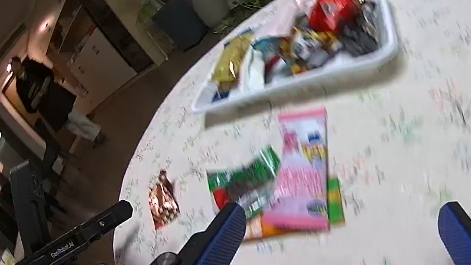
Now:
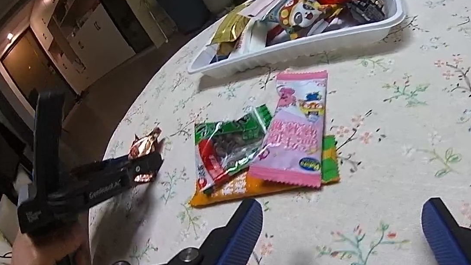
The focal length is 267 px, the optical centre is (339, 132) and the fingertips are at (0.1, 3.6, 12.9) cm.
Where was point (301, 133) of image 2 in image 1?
[306, 179]
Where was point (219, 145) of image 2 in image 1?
[232, 191]
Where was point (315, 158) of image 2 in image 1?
[321, 202]
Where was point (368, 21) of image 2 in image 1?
[361, 52]
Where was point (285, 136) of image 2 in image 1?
[292, 182]
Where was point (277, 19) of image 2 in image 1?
[275, 50]
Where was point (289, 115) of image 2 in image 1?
[294, 163]
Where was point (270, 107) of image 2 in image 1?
[275, 149]
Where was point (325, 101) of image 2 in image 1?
[327, 142]
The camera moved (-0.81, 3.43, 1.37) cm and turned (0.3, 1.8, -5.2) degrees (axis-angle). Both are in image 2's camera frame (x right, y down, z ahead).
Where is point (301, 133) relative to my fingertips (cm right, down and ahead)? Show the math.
Match in image 1: (306, 179)
Lens distortion: small
Corrected for the turn = (306, 179) rotated by (-0.3, -1.8, 5.2) degrees = (293, 177)
Shift in y = 177 - 133 = 44 px
Pixels from centre = 177 - 132 = 45 px
Depth = (focal length * move down - pixels from centre * move ahead) / shift = (267 * 3.43 - 45 * 1.37) / 44 = (915.81 - 61.65) / 44 = 854.16 / 44 = 19.4 cm
Right of the camera = (x - centre x) * depth / focal length = (301 - 339) * 19.4 / 267 = -2.8 cm
Down from the camera = (y - centre y) * depth / focal length = (133 - 132) * 19.4 / 267 = 0.1 cm
From the fingertips = (right, down, depth) - fingertips = (-2.8, 0.1, 19.4) - (0.1, 3.6, 12.9) = (-2.9, -3.5, 6.5) cm
Between the fingers? no
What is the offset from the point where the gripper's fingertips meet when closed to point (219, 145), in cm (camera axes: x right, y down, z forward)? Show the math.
Match in image 1: (232, 191)
Lens distortion: too large to triangulate
Depth ≈ 20.0 cm
Right of the camera ≈ -9.7 cm
Down from the camera ≈ 1.0 cm
From the fingertips = (right, down, depth) - fingertips = (-9.7, 1.0, 20.0) - (0.1, 3.6, 12.9) = (-9.8, -2.6, 7.1) cm
Between the fingers? no
